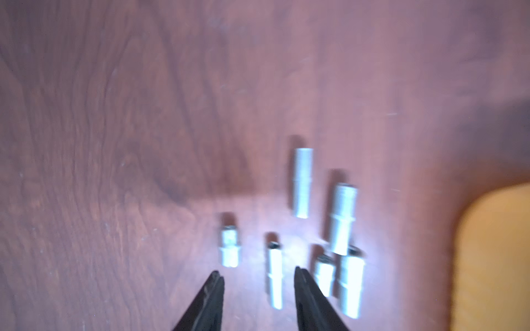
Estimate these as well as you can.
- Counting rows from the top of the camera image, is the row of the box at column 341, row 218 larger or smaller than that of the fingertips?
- Smaller.
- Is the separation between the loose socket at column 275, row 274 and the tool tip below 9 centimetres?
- Yes.
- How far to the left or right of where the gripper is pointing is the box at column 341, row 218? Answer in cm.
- Right by 5.9 centimetres.
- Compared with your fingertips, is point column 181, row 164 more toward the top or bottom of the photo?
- Top.
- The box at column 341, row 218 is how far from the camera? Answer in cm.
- Approximately 13.7 centimetres.
